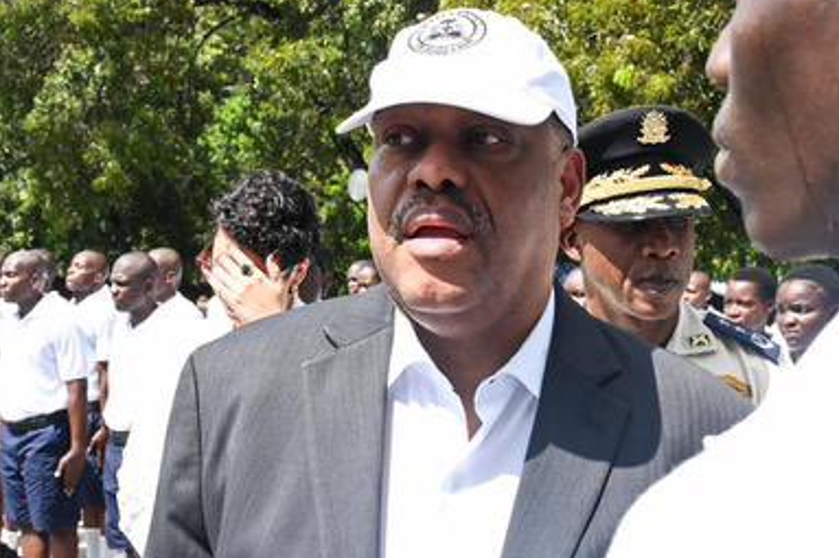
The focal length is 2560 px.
**Range to the peaked military cap seen at (647, 165)? Use m. Number only.**
3.57

**Compute the depth of the white baseball cap seen at (469, 71) in camera coordinates. Use m. Number only.**
2.47

**For this image, determine the depth of the surface at (393, 491). Use m. Number only.**
2.39

